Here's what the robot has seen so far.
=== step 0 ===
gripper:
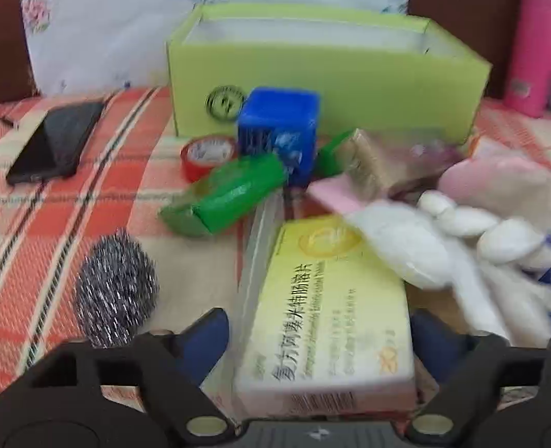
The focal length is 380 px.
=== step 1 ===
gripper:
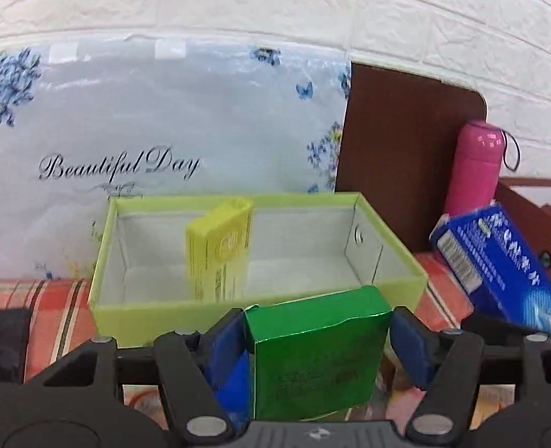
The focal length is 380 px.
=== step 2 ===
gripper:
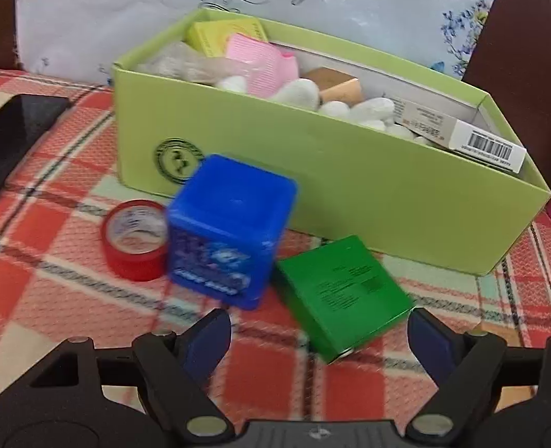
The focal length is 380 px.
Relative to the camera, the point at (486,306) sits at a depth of 10 in.
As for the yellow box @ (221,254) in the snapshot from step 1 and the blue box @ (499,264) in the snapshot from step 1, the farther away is the yellow box.
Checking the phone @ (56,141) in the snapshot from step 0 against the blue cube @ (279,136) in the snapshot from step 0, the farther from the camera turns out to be the phone.
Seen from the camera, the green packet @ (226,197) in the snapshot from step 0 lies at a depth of 9 in.
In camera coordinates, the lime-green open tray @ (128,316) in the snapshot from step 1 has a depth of 10 in.
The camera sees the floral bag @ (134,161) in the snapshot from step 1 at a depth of 14 in.
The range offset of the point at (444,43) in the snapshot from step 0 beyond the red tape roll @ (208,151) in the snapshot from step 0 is 3 in.
